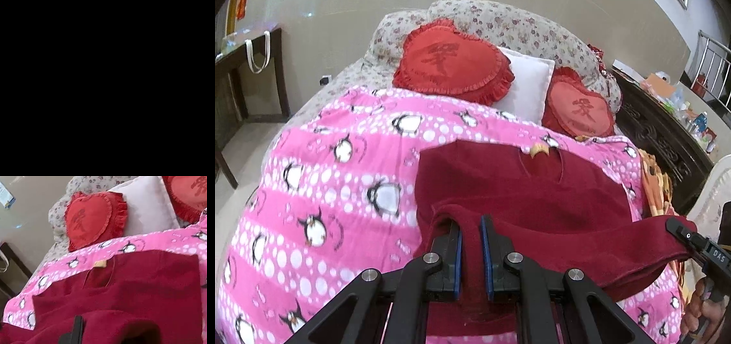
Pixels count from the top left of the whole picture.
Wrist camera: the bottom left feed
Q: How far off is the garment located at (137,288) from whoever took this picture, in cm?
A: About 24.8 cm from the camera.
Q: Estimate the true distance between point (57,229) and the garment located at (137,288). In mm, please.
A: Close to 907 mm.
